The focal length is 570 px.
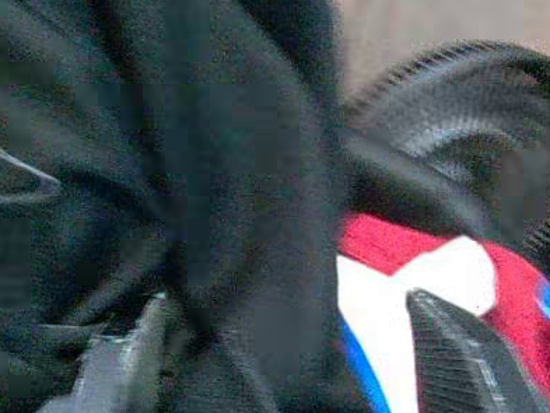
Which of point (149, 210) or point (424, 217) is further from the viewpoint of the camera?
point (424, 217)

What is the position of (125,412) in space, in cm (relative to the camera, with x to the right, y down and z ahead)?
(-1.9, 2.7, 7.1)

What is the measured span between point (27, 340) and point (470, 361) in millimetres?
67

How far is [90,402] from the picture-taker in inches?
2.74

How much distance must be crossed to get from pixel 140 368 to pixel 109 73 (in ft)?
0.162

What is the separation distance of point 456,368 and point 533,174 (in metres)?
0.583

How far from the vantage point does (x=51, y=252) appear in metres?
0.090

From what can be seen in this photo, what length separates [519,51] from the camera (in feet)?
1.755

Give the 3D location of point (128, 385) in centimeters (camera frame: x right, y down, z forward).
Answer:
(-1.9, 2.4, 7.3)

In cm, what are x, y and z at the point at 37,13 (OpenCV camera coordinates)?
(-3.8, -3.1, 9.0)

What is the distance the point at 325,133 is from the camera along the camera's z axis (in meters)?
0.112

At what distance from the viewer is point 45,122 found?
8.9cm

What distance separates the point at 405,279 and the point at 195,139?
153mm

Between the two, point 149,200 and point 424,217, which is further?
point 424,217

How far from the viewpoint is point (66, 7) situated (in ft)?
0.304

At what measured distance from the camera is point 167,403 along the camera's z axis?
0.085 meters

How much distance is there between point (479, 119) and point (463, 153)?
37 millimetres

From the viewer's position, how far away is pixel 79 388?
71 millimetres

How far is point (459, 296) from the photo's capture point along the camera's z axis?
0.230 meters

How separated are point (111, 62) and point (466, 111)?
1.665ft
